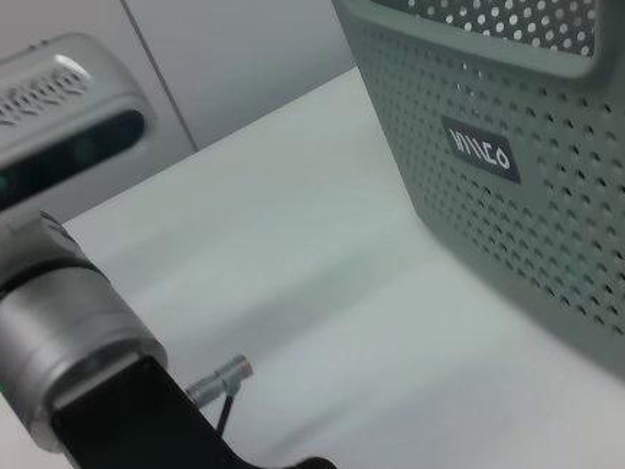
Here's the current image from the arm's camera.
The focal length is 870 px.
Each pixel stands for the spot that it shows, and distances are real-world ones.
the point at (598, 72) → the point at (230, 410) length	27.9 cm
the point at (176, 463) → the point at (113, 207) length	51.4 cm
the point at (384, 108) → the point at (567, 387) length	17.9 cm
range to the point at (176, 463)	29.5 cm
